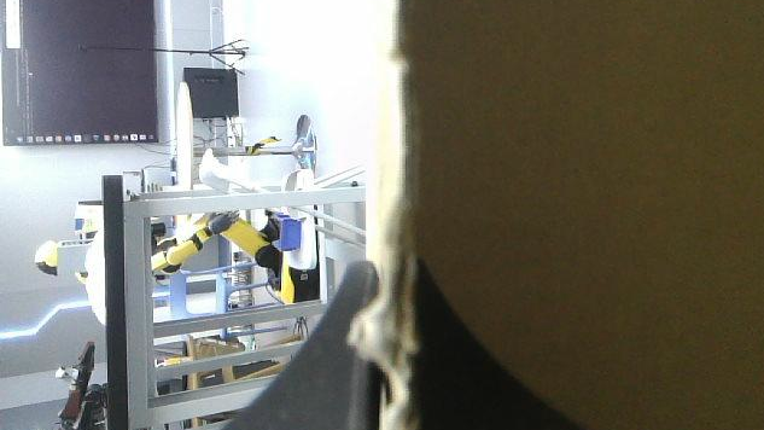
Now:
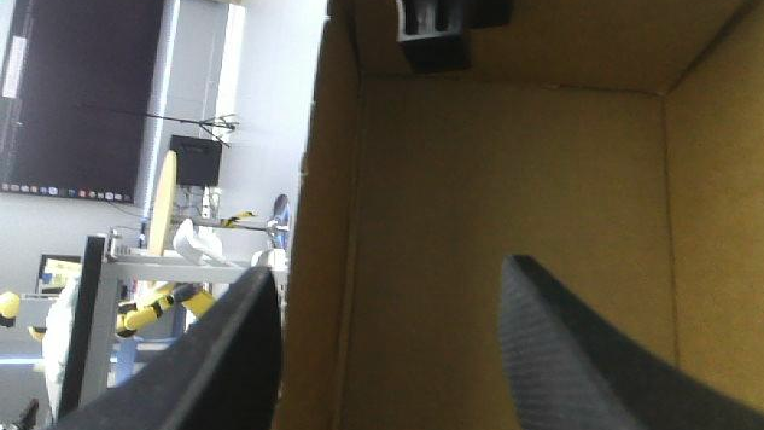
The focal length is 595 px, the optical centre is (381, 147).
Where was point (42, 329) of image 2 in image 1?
[84, 273]
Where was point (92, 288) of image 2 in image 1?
[117, 228]
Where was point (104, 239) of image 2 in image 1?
[122, 178]
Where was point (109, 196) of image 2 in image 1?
[133, 137]
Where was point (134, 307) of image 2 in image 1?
[174, 242]
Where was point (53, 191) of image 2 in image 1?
[78, 138]
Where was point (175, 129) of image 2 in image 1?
[186, 62]
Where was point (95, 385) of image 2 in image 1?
[139, 324]
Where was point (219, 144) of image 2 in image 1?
[233, 72]
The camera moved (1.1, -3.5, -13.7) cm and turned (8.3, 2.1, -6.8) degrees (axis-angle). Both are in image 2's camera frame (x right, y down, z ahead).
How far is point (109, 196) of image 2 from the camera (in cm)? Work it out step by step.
Match in image 1: (133, 137)
Lens distortion: small
Corrected for the turn = (133, 137) rotated by (-8.3, -2.1, 6.8) degrees = (104, 193)
Disparity in x = 104 − 109 = -5 px, too small to triangulate
Depth by eye ≈ 503.1 cm
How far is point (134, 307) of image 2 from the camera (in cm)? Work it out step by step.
Match in image 1: (174, 242)
Lens distortion: small
Corrected for the turn = (174, 242) rotated by (-8.3, -2.1, 6.8) degrees = (127, 307)
Disparity in x = 127 − 134 = -7 px, too small to triangulate
Depth by eye ≈ 362.8 cm
